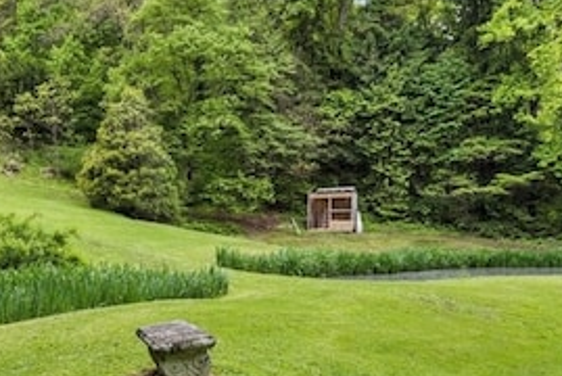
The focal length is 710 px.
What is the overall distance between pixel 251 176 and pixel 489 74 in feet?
37.1

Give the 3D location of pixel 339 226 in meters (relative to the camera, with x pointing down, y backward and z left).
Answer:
(1.49, -27.50, -2.07)

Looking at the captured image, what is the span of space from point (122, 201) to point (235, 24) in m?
9.60

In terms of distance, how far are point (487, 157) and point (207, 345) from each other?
28.2m

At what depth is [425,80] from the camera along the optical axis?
32.4m

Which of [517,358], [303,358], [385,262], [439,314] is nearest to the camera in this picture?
[303,358]

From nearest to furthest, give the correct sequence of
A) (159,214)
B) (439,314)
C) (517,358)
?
(517,358)
(439,314)
(159,214)

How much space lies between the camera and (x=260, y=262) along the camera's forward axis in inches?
632

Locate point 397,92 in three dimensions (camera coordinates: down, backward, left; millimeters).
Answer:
(-3949, -32048, -4755)

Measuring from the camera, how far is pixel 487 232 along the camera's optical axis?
30134 millimetres

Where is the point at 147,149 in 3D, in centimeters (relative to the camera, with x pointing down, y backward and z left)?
(-129, -2362, 449)

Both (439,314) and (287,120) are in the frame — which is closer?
(439,314)

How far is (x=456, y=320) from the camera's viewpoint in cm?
766

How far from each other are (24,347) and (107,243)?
1212cm

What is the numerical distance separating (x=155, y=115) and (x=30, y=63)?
9.15 metres

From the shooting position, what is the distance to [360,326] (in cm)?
642

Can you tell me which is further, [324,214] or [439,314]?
[324,214]

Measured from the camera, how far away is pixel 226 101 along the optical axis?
2701 centimetres

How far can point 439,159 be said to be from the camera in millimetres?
31007

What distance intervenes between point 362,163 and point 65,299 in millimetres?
24711

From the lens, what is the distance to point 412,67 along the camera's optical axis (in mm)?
32769

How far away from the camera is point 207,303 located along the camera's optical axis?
710 cm

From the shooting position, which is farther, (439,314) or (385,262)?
(385,262)
